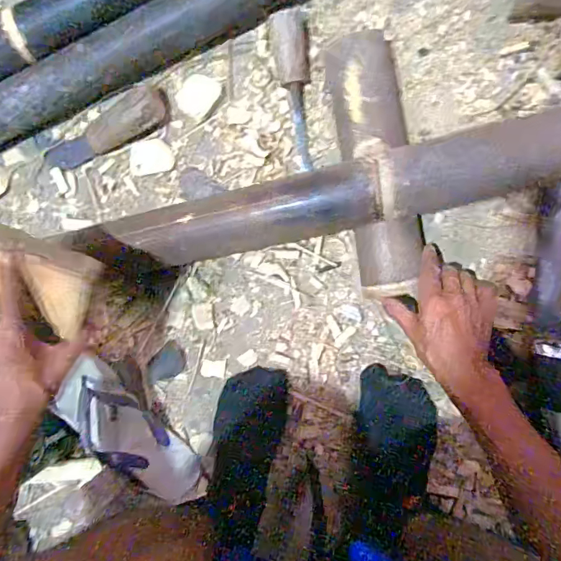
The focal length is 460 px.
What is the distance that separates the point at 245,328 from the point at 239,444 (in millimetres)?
162

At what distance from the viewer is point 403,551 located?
578 millimetres

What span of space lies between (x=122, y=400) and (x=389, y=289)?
395mm

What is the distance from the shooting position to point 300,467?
621 mm

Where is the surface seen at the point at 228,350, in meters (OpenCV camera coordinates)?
(-0.072, 0.097, 0.629)

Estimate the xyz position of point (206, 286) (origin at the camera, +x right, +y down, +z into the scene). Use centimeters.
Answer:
(-10.1, 0.8, 62.2)

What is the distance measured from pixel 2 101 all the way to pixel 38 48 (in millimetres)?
83

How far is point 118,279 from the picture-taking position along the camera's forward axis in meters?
0.61

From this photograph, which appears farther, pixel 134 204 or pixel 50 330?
pixel 134 204

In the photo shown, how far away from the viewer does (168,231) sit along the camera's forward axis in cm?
60.1

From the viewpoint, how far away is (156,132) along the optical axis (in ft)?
2.00

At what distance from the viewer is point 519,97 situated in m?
0.54

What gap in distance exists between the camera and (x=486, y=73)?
0.55m

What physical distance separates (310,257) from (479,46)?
0.33 meters

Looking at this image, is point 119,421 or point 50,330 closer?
point 50,330

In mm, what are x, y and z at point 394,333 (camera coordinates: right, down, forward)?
(149, 69, 597)

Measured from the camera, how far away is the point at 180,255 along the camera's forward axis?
61.2cm

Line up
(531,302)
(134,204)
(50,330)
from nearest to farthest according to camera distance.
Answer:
(50,330) < (531,302) < (134,204)

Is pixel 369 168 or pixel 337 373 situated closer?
pixel 369 168

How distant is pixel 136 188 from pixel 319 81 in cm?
27.9

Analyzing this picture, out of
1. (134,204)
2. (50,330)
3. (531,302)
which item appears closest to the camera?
(50,330)

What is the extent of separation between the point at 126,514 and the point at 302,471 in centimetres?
24.8

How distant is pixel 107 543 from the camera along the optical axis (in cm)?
61.1
